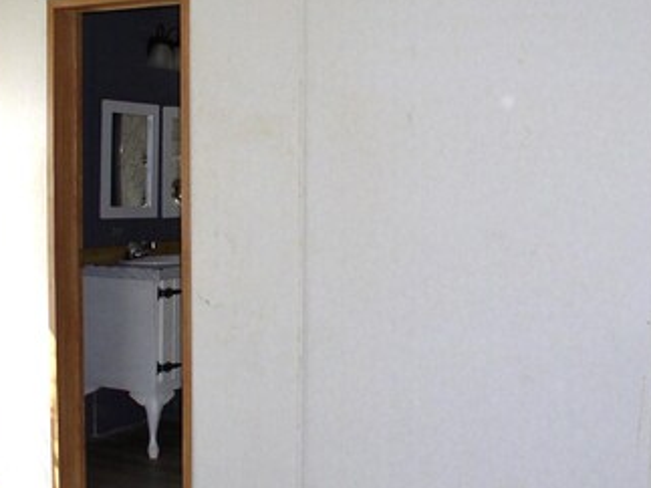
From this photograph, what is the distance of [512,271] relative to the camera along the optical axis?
3.63 m

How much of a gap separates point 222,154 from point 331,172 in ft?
1.60

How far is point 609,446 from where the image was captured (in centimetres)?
350

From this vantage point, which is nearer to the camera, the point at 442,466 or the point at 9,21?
the point at 442,466

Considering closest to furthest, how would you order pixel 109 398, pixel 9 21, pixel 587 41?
pixel 587 41
pixel 9 21
pixel 109 398

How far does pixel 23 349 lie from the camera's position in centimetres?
468

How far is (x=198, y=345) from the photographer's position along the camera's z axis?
4.21 m

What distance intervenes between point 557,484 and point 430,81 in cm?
143

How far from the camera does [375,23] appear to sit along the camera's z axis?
12.5 feet

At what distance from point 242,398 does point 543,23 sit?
1.79 meters

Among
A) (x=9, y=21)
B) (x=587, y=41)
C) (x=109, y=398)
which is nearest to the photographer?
(x=587, y=41)

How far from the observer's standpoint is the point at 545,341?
11.8ft

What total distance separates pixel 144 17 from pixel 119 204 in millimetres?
1159

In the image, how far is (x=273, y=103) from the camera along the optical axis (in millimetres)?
4008

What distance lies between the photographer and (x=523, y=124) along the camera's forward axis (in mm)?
3589

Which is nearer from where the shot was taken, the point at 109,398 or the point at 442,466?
the point at 442,466

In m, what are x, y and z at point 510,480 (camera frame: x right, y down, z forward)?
(0.63, 0.80, 3.66)

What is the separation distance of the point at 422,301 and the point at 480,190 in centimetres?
45

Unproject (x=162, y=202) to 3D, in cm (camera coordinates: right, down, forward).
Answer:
(-99, -25, 632)

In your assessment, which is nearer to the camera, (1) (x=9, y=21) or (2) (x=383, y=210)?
(2) (x=383, y=210)

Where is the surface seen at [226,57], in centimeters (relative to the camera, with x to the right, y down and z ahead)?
(-39, -73, 409)

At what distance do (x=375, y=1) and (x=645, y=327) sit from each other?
4.79 feet

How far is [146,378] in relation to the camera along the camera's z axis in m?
5.42
